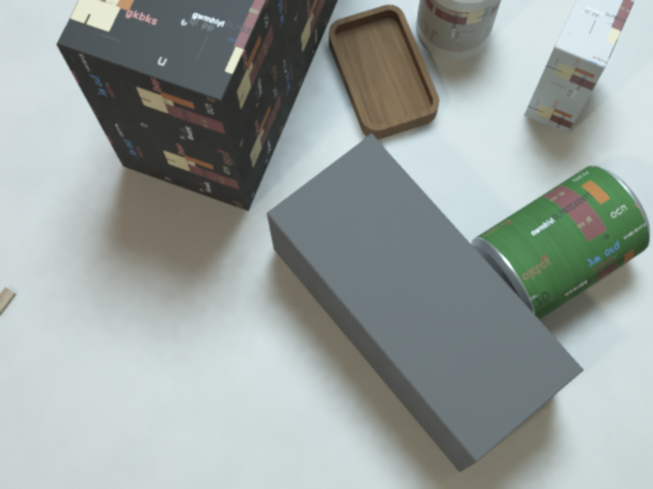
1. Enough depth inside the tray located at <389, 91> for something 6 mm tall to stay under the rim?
Yes.
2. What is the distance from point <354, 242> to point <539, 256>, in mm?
127
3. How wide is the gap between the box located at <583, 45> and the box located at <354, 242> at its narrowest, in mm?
130
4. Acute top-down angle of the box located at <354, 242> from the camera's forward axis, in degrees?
38
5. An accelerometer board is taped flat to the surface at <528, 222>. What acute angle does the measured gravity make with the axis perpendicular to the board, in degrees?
35
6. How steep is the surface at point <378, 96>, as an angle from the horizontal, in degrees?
0
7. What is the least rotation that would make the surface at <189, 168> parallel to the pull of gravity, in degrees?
0
